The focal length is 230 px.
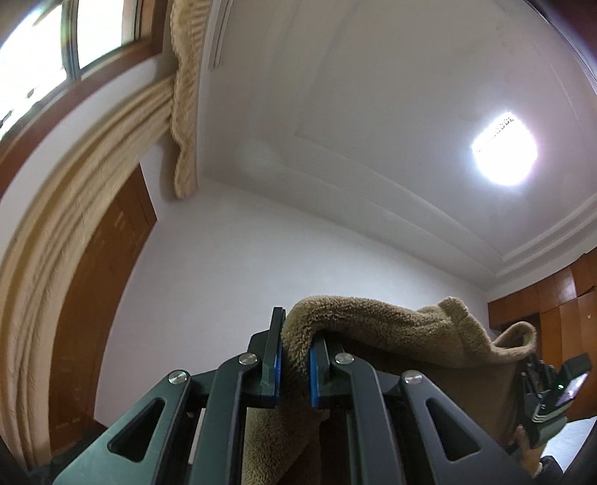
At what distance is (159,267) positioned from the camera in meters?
1.648

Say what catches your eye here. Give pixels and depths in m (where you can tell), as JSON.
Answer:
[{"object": "bright square ceiling light", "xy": [505, 149]}, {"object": "brown fleece garment", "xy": [392, 328], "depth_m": 0.093}, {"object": "window", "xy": [45, 49]}]

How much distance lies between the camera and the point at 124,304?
1388 millimetres

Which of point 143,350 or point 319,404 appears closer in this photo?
point 319,404

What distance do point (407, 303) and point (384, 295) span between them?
32.9 cm

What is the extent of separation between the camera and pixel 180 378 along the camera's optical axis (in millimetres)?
64

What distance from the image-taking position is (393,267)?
7.823 ft

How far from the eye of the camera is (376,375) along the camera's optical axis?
6.6 cm

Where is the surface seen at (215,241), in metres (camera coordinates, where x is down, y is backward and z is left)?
(-0.106, -1.916, 0.703)

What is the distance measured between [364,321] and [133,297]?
1914 millimetres

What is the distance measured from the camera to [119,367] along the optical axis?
114.9 cm

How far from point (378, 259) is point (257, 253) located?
1317 mm

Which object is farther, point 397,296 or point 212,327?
point 397,296

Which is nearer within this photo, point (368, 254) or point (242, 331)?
point (242, 331)

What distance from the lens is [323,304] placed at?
0.093m

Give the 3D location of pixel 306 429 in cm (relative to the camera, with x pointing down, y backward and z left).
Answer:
(8.2, -8.2, -0.5)

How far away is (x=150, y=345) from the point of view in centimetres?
132.7

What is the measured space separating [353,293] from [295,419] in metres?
2.093
